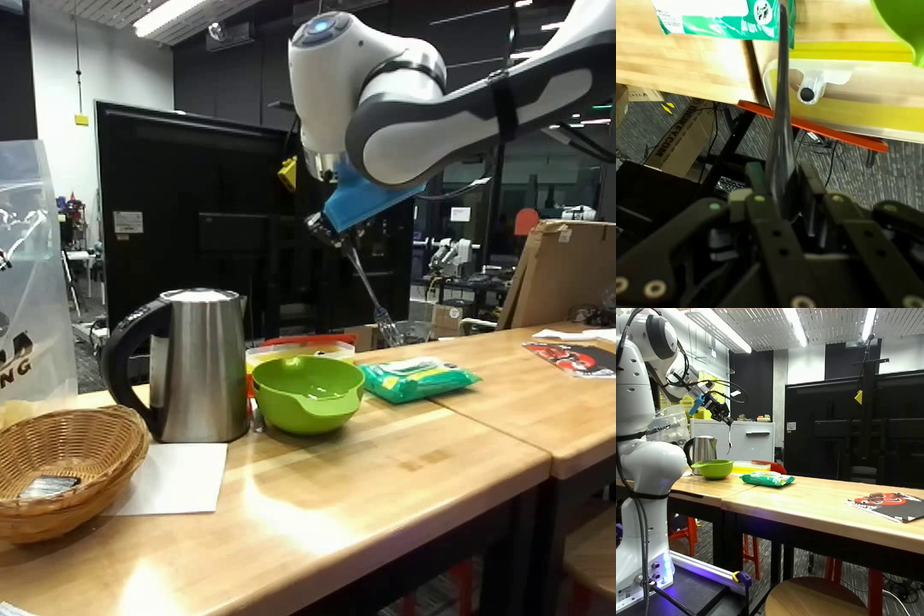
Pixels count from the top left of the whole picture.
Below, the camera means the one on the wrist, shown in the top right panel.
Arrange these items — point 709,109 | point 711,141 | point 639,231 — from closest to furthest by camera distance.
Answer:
point 639,231 < point 709,109 < point 711,141

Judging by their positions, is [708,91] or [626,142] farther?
[626,142]

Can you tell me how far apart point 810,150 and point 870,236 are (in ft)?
7.121

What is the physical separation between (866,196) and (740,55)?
2242mm

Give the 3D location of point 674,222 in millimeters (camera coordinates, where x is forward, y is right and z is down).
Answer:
(106, -33, 24)

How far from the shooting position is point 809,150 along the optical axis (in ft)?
7.436

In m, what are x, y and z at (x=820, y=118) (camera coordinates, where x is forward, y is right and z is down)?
(0.488, 0.074, -0.054)

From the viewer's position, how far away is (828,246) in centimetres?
12.8

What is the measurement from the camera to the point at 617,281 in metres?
0.078

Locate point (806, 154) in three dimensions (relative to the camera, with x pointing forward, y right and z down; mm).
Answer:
(2332, 254, 4)

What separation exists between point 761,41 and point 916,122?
0.809 feet

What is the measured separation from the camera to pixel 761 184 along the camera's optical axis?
5.70 inches

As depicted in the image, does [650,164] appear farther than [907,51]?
Yes

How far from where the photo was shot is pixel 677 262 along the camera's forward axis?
0.091 m

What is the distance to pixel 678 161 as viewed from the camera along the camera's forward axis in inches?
75.49

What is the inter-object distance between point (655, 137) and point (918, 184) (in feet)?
8.763

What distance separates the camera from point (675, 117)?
2.972 m

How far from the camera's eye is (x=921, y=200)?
7.657 ft

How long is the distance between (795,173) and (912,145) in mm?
1928

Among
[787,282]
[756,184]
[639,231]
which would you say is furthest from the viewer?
[639,231]

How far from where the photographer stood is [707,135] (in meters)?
2.247

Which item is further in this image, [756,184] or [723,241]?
[756,184]

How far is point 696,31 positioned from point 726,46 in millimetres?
66
